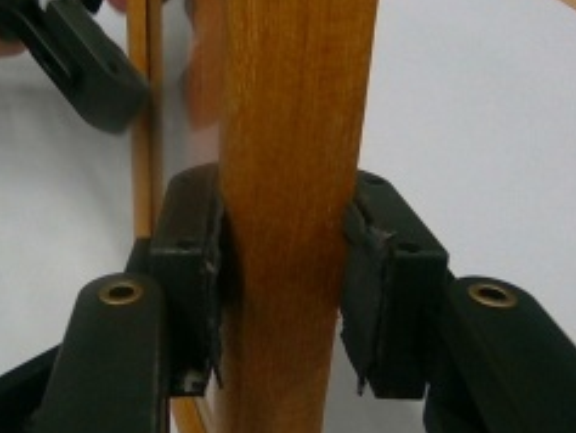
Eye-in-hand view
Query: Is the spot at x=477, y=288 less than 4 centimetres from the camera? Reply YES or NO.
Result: NO.
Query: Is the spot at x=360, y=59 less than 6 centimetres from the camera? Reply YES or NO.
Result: NO.
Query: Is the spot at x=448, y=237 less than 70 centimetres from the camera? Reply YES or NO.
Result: YES.
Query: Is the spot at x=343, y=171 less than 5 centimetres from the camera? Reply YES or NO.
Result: NO.
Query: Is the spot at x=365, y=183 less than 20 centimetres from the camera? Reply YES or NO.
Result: YES.
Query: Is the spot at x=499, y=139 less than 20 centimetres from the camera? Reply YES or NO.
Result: NO.
